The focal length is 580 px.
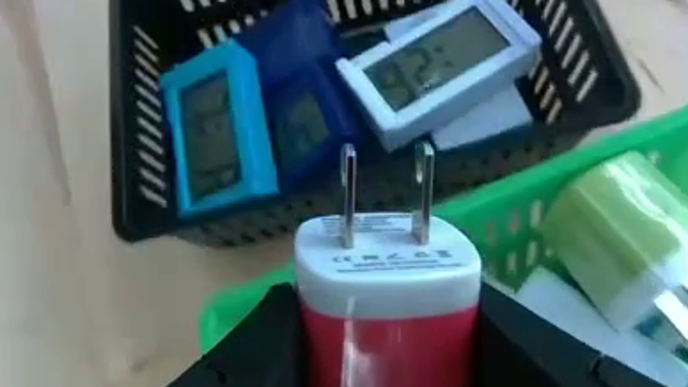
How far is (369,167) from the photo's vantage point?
18.0 cm

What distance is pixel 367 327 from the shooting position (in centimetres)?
8.6

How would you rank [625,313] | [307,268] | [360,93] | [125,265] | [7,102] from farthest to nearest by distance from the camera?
[7,102]
[125,265]
[360,93]
[625,313]
[307,268]

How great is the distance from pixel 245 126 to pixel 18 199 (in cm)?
12.4

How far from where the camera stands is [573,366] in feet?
0.233

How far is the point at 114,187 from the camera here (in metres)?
0.176

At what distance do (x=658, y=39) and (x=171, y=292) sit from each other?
21.3cm

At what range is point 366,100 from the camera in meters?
0.197

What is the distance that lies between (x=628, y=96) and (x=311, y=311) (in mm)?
117

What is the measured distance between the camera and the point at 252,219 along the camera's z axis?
0.184 m

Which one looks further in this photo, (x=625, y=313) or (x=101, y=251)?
(x=101, y=251)

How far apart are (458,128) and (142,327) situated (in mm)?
137

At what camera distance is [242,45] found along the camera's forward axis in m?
0.226

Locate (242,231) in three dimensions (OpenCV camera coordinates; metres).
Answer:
(-0.035, 0.013, 0.197)

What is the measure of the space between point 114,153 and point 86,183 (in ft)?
0.247

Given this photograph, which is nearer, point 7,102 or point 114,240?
point 114,240

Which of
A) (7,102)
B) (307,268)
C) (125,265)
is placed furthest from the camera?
(7,102)

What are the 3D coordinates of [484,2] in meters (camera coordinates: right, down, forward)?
(0.050, -0.067, 0.207)

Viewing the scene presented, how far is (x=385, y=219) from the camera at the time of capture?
10.5 cm

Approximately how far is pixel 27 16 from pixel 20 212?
0.113 m

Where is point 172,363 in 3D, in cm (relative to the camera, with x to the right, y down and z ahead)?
(-6.2, 6.2, 20.7)

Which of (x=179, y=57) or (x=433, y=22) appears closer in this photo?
(x=433, y=22)

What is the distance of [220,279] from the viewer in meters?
0.217
